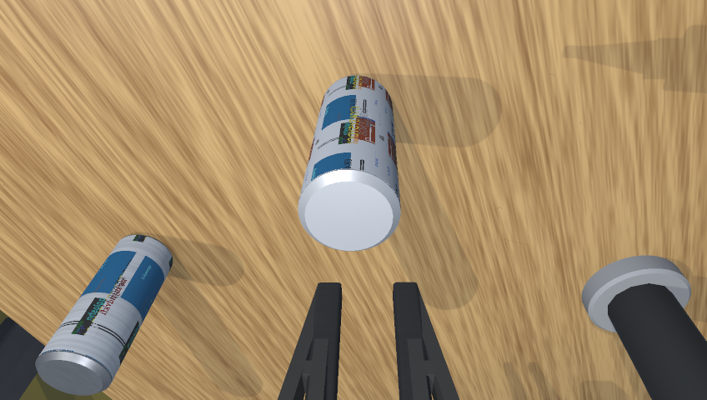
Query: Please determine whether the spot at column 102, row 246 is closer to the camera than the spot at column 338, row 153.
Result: No.
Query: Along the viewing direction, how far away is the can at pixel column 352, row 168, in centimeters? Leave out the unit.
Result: 21.6
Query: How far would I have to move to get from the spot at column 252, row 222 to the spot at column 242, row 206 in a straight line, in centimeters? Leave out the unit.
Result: 2.0
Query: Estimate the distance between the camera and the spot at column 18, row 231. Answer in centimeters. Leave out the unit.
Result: 42.3
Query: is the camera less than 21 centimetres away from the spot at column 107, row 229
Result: No.
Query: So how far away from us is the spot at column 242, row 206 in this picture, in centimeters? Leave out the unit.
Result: 39.5
